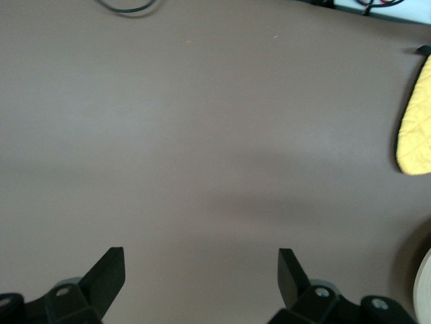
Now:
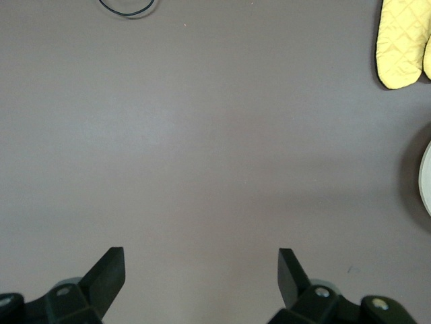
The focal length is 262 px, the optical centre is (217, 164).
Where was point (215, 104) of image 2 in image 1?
[207, 148]
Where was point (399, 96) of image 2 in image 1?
[413, 182]
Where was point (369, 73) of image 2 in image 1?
[387, 149]
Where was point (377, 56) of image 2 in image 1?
[400, 134]
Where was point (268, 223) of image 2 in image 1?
[240, 297]
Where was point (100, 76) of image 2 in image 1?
[64, 79]
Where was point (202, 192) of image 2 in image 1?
[169, 249]
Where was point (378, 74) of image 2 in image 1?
[396, 155]
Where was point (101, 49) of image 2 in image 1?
[72, 44]
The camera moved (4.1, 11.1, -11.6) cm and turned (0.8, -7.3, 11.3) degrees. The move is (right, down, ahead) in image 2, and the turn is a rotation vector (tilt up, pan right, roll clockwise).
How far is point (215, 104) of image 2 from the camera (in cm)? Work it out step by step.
Match in image 1: (207, 148)
Lens distortion: small
With the camera's turn undone = (207, 148) rotated by (-0.8, 7.3, -11.3) degrees = (238, 151)
Parallax in y = 151 − 104 = 47 px
Pixels from centre = 151 − 164 = -13 px
Depth = (focal length × move down − pixels from centre × move ahead) / parallax = (262 × 11.1 − (-13) × (-11.6)) / 47 = (2908.2 − 150.8) / 47 = 2757.4 / 47 = 58.7 cm
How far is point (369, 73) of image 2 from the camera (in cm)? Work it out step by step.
Match in image 1: (387, 149)
Lens distortion: small
With the camera's turn undone = (387, 149) rotated by (-0.8, 7.3, -11.3) degrees = (432, 112)
Parallax in x = 432 − 369 = 63 px
Pixels from centre = 432 − 217 = 215 px
Depth = (focal length × move right − pixels from centre × move ahead) / parallax = (262 × 4.1 − 215 × (-11.6)) / 63 = (1074.2 − (-2494)) / 63 = 3568.2 / 63 = 56.6 cm
